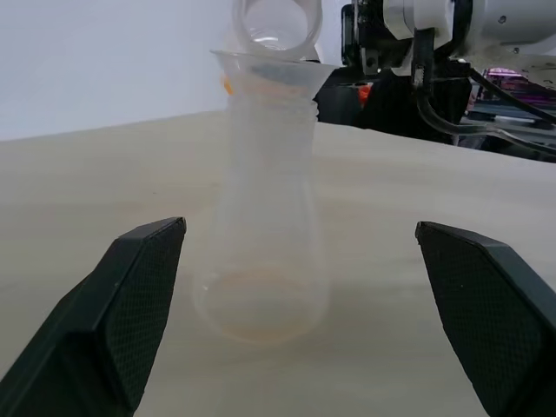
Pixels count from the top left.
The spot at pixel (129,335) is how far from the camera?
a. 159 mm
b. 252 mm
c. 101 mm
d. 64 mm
d
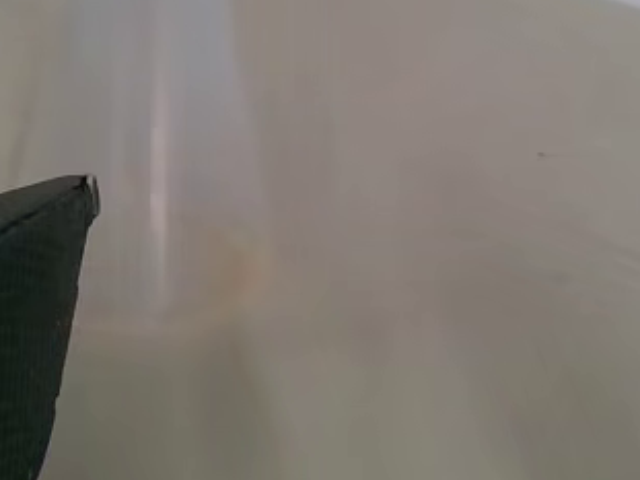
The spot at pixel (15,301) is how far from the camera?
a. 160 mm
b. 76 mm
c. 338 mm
b
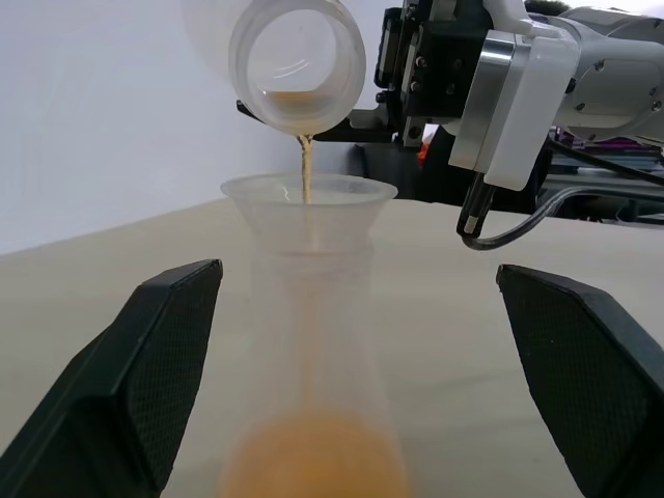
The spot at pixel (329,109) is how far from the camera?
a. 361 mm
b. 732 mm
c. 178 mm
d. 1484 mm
c
